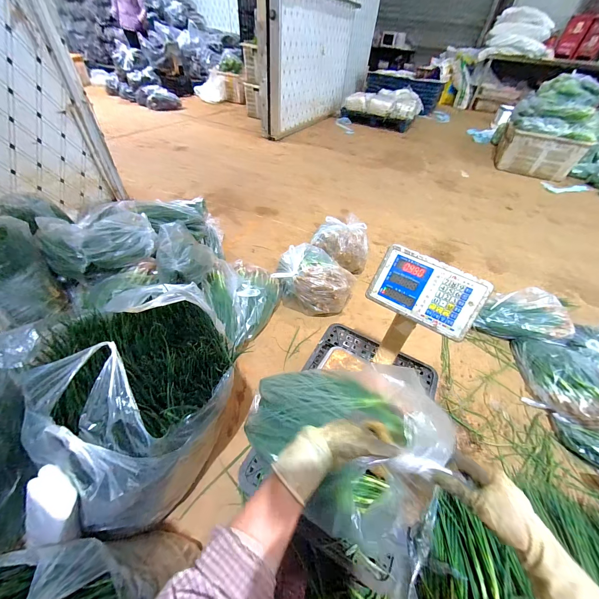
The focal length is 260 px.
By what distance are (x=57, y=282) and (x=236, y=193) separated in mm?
1218

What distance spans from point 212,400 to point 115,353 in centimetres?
18.7

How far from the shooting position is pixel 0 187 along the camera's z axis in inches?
45.96

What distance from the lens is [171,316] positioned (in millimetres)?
601

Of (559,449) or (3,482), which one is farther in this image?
(559,449)

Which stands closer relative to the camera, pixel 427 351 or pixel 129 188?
pixel 427 351

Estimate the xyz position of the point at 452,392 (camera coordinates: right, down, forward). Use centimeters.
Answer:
(56.0, 34.0, 94.9)

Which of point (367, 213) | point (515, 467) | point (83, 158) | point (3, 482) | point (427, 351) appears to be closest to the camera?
point (3, 482)

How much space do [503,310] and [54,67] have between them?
7.328 feet

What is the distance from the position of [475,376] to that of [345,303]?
1.839ft

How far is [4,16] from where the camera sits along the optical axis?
100.0 cm

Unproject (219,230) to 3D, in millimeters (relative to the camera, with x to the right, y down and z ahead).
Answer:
(-427, -368, 1377)

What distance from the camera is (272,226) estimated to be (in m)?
1.543

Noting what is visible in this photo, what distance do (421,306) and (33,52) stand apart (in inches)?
72.18

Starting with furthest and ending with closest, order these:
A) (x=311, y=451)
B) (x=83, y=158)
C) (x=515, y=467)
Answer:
(x=83, y=158) → (x=515, y=467) → (x=311, y=451)

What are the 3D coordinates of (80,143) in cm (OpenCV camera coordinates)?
(-114.2, -81.4, 135.3)

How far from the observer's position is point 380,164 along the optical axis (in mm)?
2265

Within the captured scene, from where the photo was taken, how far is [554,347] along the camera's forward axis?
984 millimetres

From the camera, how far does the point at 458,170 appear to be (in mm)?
2283

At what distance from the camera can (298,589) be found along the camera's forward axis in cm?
57.1

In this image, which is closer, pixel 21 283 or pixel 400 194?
pixel 21 283

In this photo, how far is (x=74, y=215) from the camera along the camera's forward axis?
1.444 meters

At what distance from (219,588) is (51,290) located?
1.081m
